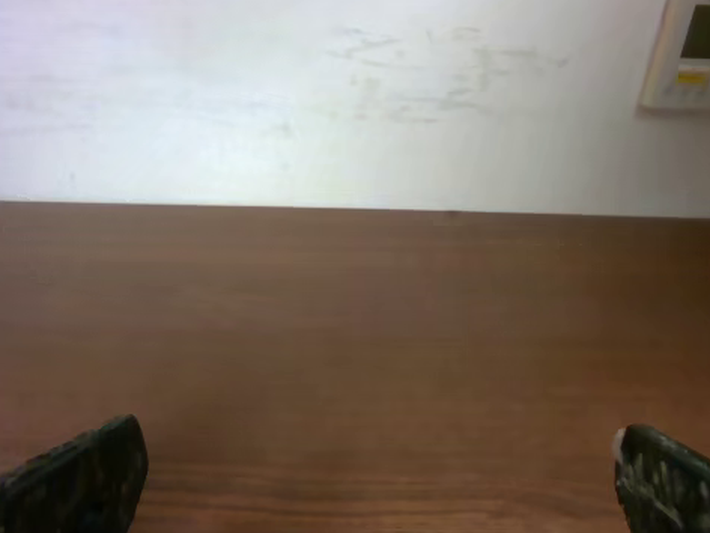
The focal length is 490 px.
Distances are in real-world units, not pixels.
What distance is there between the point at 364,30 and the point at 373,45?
18mm

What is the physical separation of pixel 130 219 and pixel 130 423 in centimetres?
56.2

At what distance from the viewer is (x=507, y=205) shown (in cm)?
62.5

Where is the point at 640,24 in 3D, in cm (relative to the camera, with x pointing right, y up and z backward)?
(31.4, 26.6, -51.4)

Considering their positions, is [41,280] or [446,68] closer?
[41,280]

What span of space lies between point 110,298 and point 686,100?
0.65 metres

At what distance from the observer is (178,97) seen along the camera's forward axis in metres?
0.57

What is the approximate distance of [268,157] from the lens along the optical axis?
1.983 feet

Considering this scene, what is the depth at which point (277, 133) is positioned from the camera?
589 mm

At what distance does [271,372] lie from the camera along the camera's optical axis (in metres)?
0.36

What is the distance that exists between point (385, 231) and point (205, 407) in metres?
0.31

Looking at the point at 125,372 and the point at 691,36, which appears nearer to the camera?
the point at 125,372

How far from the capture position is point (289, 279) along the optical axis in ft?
1.58

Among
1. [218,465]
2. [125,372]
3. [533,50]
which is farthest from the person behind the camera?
[533,50]

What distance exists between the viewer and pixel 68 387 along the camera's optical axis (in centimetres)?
35.2

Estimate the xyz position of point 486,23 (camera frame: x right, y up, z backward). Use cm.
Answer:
(14.4, 26.5, -52.2)

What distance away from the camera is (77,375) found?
0.36 meters

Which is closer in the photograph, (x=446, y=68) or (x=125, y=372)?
(x=125, y=372)

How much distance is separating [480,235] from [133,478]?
0.52 m

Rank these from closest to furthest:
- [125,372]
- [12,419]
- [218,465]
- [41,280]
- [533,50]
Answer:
[218,465], [12,419], [125,372], [41,280], [533,50]

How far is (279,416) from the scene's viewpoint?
1.077ft

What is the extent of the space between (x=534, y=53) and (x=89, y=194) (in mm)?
567

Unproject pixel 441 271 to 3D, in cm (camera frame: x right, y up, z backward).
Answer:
(8.9, -0.5, -49.7)
